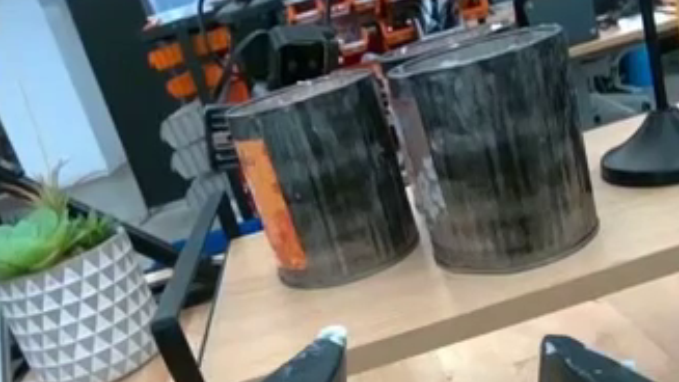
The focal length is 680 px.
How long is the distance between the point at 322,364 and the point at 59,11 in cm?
523.5

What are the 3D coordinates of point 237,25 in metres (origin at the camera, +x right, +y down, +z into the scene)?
(-0.092, -0.150, 0.636)

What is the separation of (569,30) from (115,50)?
10.736 ft

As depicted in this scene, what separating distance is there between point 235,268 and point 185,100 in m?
2.80

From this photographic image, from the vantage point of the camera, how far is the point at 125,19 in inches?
181.37

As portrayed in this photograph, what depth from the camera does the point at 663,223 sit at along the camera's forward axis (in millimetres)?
278

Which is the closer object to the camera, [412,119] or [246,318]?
[412,119]

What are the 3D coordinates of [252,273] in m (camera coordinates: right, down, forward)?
(-0.048, 0.046, 0.374)

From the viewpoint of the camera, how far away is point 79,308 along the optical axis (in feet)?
2.02

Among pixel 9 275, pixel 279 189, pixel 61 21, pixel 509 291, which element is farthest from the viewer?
pixel 61 21

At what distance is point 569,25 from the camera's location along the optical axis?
7.636ft

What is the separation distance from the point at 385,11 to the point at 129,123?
2.82m

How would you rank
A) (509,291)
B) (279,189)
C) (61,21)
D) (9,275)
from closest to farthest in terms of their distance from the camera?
(509,291)
(279,189)
(9,275)
(61,21)

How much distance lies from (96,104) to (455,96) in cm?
506.8

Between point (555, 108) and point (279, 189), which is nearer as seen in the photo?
point (555, 108)

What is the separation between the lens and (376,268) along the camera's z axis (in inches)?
12.56

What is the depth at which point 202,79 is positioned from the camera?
2807 mm

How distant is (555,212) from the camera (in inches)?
10.65

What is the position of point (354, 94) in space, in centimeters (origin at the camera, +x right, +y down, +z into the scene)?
(0.7, -4.3, 30.6)

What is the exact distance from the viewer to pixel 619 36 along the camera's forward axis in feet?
7.58

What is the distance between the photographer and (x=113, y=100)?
15.419 ft

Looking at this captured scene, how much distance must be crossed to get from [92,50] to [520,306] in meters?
4.83

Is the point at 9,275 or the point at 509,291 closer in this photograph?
the point at 509,291
